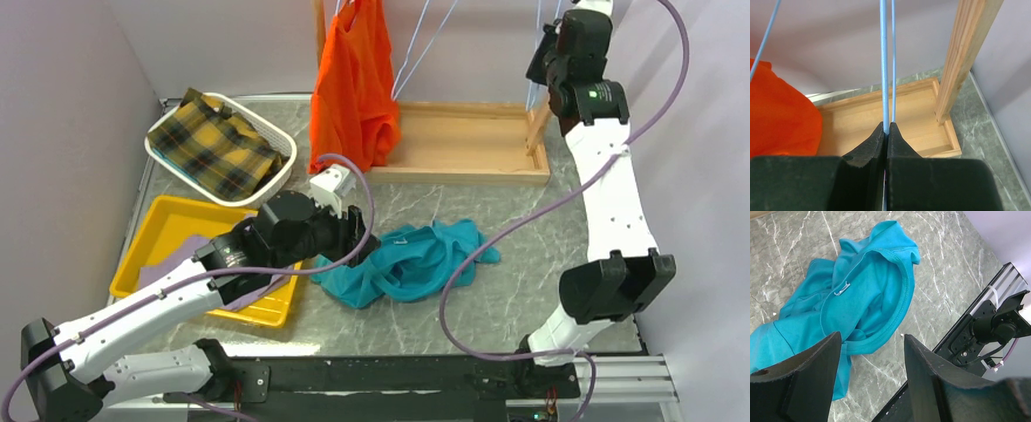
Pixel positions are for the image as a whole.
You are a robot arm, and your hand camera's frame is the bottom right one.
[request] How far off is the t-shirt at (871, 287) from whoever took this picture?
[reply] 30.9 cm
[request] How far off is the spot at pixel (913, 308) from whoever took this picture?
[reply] 45.4 cm
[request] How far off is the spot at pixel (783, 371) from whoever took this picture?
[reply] 7.4 cm
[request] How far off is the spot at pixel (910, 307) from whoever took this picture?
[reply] 45.2 cm
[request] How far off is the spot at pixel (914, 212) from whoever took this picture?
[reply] 52.4 cm
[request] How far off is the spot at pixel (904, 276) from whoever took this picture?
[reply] 32.3 cm
